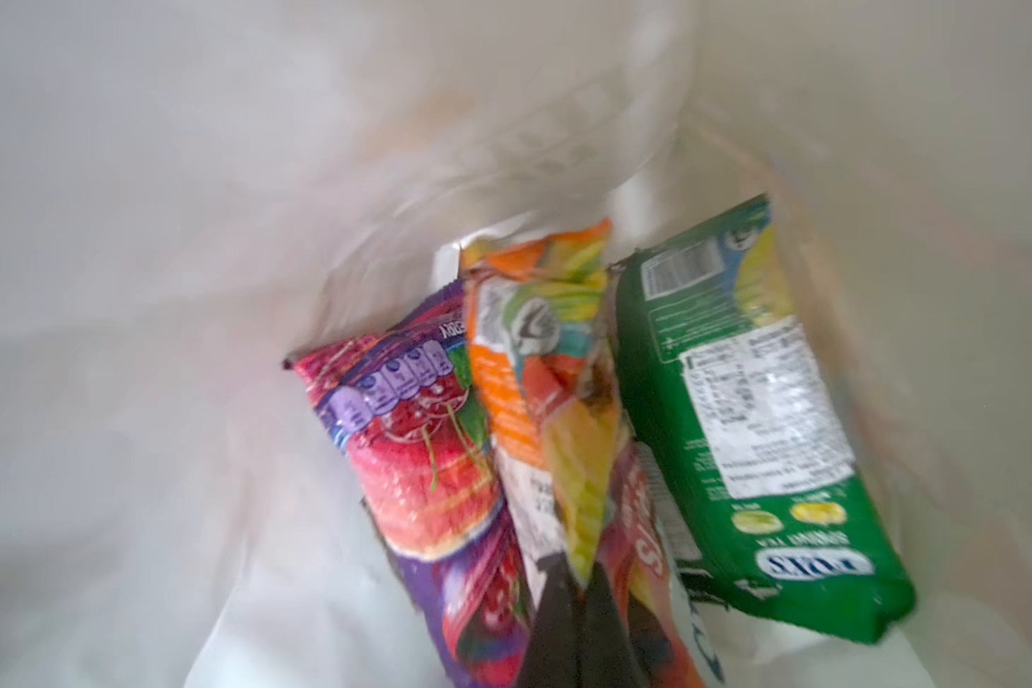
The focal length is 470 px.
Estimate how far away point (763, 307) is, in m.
0.167
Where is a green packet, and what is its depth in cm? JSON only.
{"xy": [754, 415], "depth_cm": 17.5}
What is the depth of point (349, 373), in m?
0.141
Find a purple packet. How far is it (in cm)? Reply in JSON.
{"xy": [410, 458], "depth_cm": 14.2}
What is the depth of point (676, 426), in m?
0.194
